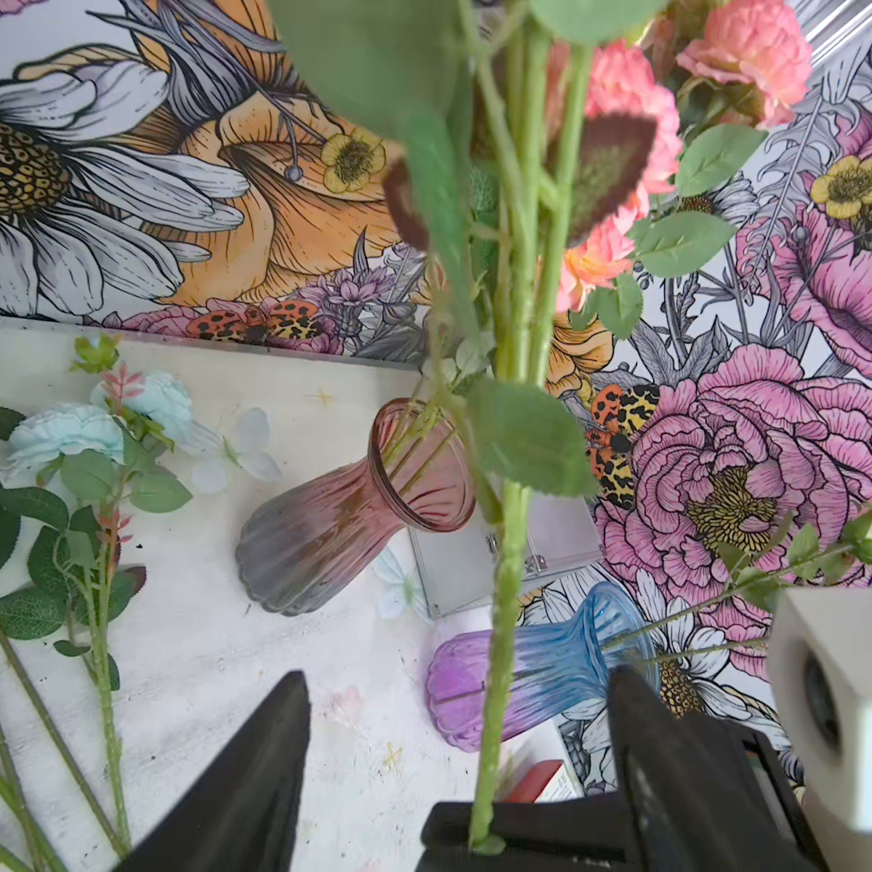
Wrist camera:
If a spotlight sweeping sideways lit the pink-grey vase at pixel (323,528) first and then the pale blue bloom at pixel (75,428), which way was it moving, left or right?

Left.

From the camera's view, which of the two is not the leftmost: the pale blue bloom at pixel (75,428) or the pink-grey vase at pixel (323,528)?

The pink-grey vase.

